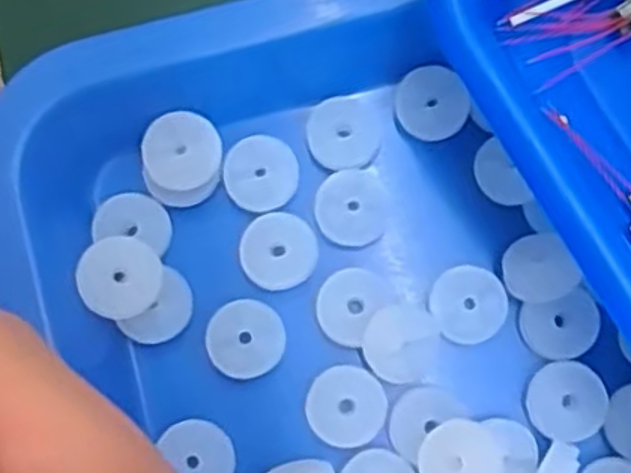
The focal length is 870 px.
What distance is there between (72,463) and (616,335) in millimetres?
153

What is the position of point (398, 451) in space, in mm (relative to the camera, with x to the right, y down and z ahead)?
(22, 57, 234)

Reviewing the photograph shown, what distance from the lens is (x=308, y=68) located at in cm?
24.9

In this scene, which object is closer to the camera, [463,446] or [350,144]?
[463,446]

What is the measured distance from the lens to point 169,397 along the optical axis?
24.2 cm

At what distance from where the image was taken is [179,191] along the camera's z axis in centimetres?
24.3

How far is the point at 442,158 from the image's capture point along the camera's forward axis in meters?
0.250

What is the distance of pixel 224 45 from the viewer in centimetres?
23.0

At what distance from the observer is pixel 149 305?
0.778 feet

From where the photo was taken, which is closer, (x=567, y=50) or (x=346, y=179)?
(x=567, y=50)

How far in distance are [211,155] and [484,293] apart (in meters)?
0.084

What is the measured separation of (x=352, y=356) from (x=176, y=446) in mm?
52

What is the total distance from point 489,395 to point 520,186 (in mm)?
58

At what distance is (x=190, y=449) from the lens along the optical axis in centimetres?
23.5

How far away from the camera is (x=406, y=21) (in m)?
0.235

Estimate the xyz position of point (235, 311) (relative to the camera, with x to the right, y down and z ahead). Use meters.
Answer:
(-0.022, 0.020, 0.239)

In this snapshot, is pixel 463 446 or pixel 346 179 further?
pixel 346 179

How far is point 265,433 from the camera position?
24.0 cm

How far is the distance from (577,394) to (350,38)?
0.378ft

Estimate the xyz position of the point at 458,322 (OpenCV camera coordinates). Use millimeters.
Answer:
(39, 23, 237)

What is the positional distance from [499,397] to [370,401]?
0.116ft
